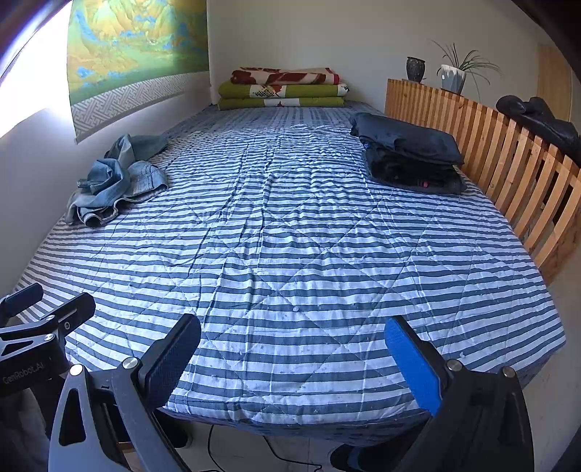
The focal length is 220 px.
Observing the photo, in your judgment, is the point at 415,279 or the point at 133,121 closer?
the point at 415,279

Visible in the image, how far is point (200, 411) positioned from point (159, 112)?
1380mm

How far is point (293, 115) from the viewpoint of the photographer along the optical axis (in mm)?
1009

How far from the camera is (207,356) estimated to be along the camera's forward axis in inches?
8.37

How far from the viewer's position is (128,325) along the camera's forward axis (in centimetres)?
23.6

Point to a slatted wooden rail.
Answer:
(508,160)

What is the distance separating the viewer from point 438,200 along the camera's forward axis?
0.42 m

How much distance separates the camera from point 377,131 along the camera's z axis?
15.22 inches

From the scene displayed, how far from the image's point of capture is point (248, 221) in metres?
0.37

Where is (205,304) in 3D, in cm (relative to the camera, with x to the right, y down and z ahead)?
(-10.8, 6.5, 26.5)

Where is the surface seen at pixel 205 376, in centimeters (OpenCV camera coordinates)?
(-8.9, 12.8, 19.5)

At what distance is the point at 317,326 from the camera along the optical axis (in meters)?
0.24

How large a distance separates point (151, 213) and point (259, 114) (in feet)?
3.12

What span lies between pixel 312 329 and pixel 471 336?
0.704 ft

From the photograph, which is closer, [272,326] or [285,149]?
[272,326]

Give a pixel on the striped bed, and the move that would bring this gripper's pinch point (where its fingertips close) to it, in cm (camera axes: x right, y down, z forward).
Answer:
(291, 261), offset (-0.1, -2.4, 17.9)

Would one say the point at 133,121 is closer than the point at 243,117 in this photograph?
Yes

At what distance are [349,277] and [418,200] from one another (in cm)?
27.3

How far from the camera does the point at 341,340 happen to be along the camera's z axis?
8.93 inches
